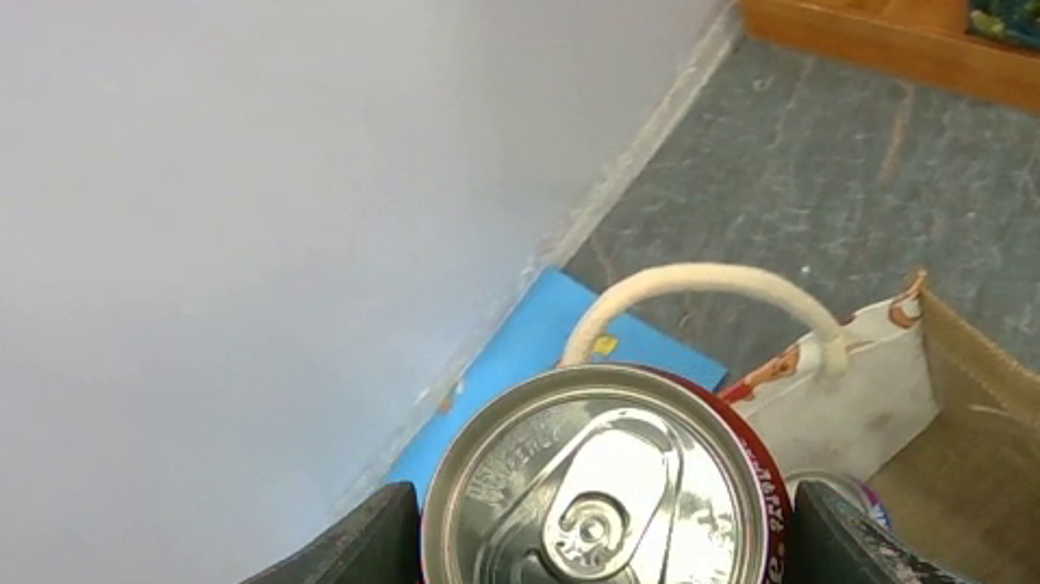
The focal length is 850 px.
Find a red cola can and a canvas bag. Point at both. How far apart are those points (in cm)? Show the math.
Red cola can: at (604, 561), depth ≈ 12.8 cm
Canvas bag: at (1002, 474), depth ≈ 45.8 cm
Gap in the image plane ≈ 21.0 cm
Depth gap = 45.8 - 12.8 = 33.0 cm
Straight-line distance = √(gap in the image plane² + depth gap²) = √(21.0² + 33.0²) = 39.1 cm
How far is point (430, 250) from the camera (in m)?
0.543
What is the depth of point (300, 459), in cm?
54.6
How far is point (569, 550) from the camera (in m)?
0.129
